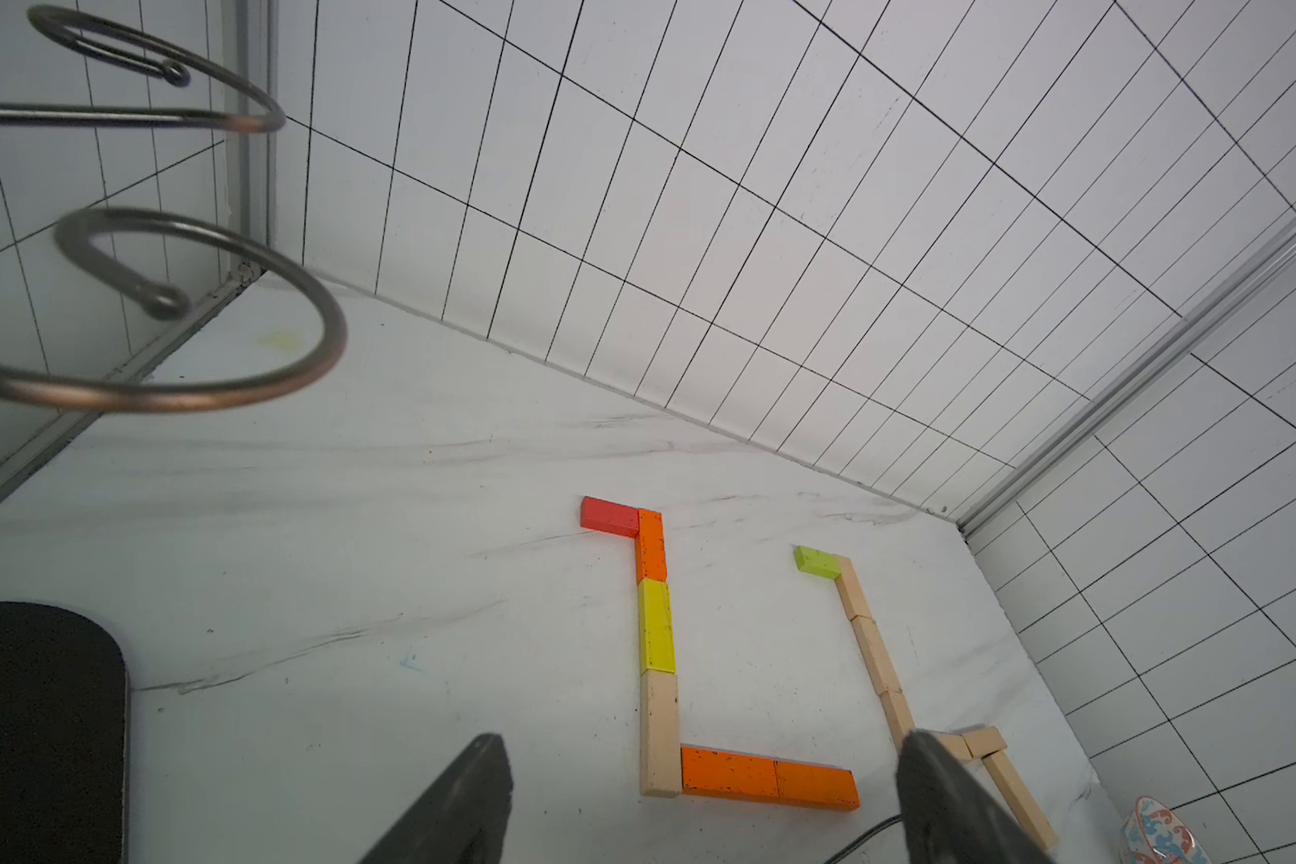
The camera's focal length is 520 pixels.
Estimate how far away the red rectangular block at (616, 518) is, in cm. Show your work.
Actual size: about 6.3 cm
Edges: (580, 511), (639, 523)
Size in pixels = sqrt((639 - 580)^2 + (523 - 511)^2) = 60 px
Depth = focal length * actual size / size in pixels = 520 * 6.3 / 60 = 54.6 cm
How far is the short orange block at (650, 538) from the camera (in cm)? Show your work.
Actual size: about 7.5 cm
Edges: (649, 511), (652, 580)
Size in pixels = sqrt((652 - 649)^2 + (580 - 511)^2) = 69 px
Depth = focal length * actual size / size in pixels = 520 * 7.5 / 69 = 56.5 cm
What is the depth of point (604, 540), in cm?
53.4
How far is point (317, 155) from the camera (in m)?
0.537
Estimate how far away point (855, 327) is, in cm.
72.6
